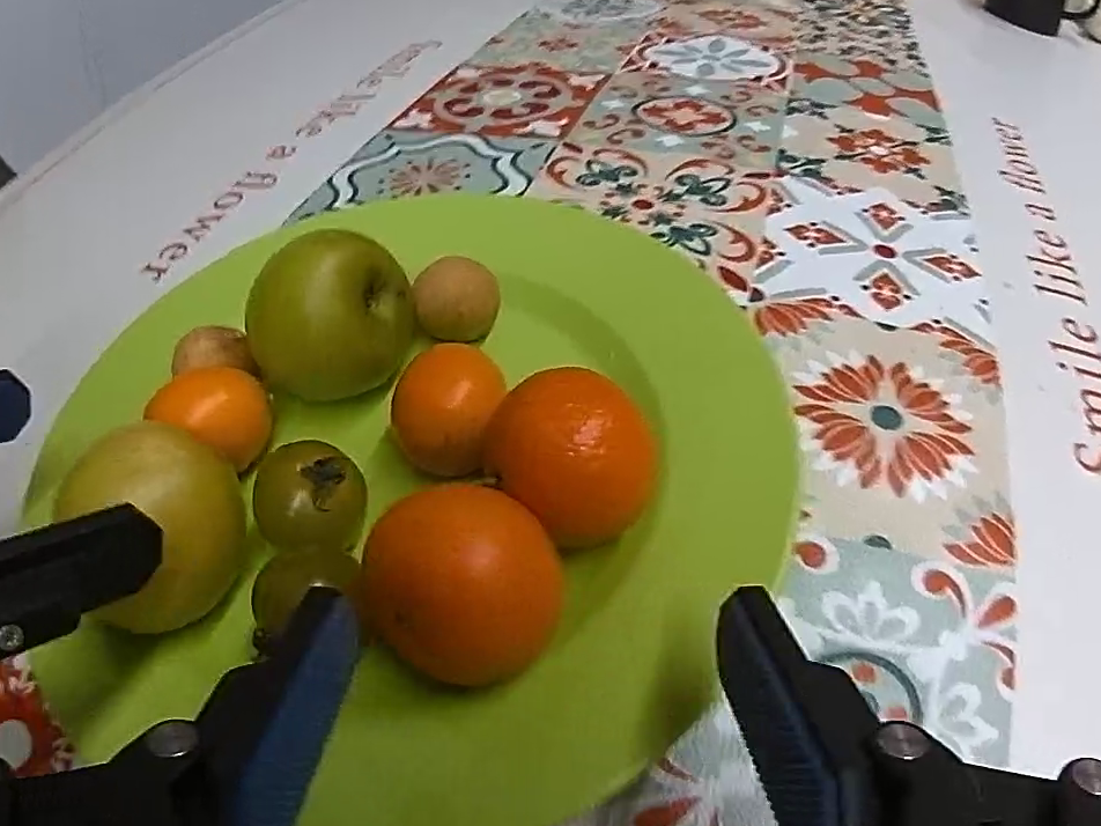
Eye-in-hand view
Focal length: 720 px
(1) How far does the camera sit from the large orange (centimetres)?
Solution: 13.1 centimetres.
(2) How far does the camera sit from the green plate (centimetres)?
Solution: 19.6 centimetres.
(3) Let's figure out how wide the large orange is. (Unit: centimetres)
Solution: 4.2 centimetres.
(4) how far is the green plate at [677, 352] from the large orange at [463, 583] in real life
(Unit: centimetres)
Solution: 9.7 centimetres.
